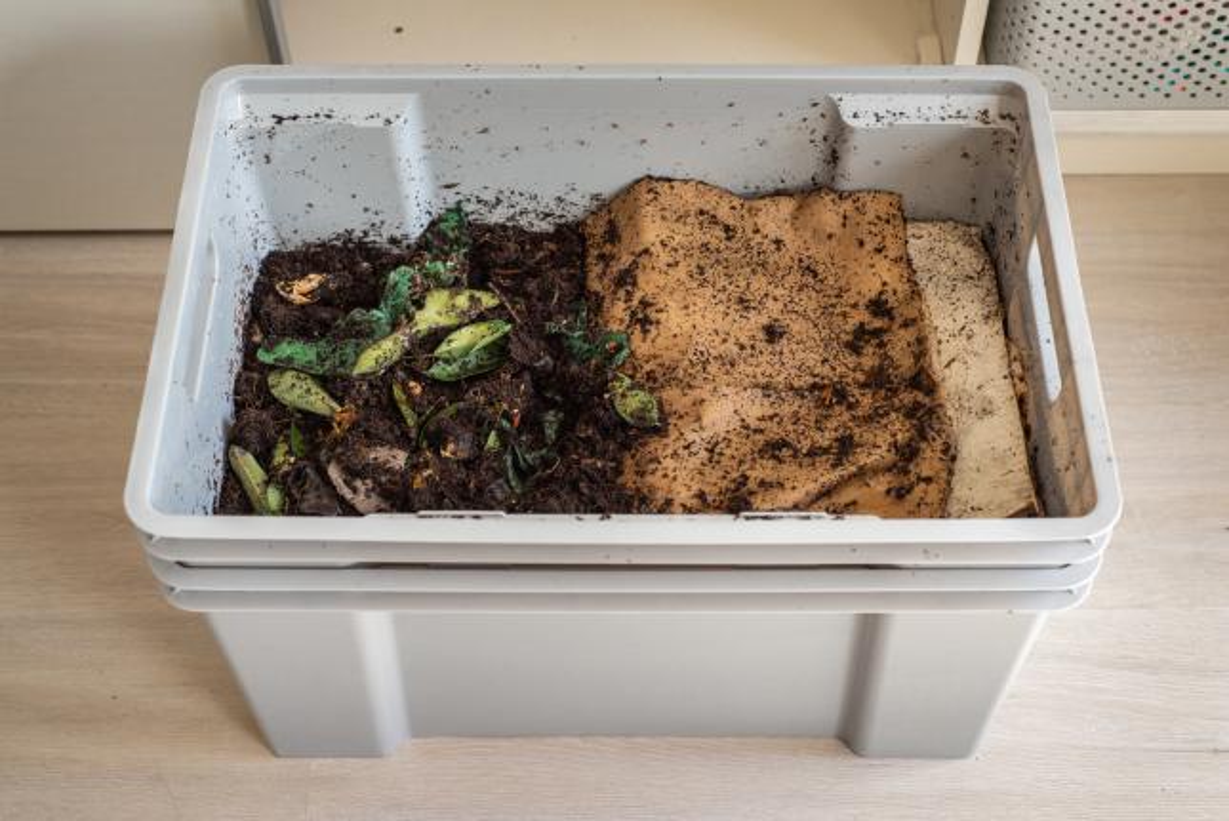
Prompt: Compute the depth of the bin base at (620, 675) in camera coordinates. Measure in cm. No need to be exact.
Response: 154 centimetres

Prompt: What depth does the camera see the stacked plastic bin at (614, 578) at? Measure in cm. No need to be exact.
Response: 143 centimetres

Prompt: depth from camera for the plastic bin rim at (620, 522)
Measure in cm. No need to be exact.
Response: 140 centimetres

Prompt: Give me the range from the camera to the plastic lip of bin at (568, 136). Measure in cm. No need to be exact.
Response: 166 centimetres

